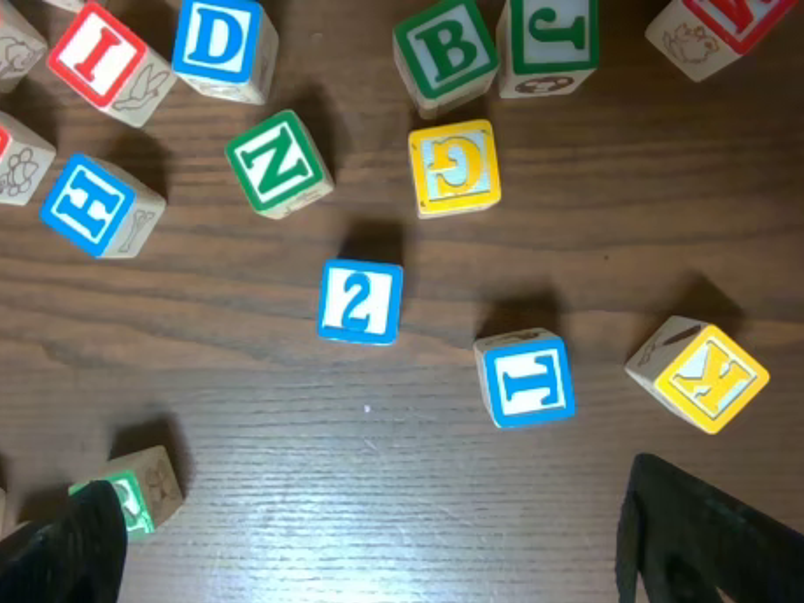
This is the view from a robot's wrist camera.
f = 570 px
tool-frame planar gripper move to the wooden block at (x=105, y=62) (m; count left and up as positive): 0.096, 0.069
alignment offset from the gripper axis to the blue-lettered cube at (x=102, y=209) (m; use signs: + is left and up): 0.099, 0.017
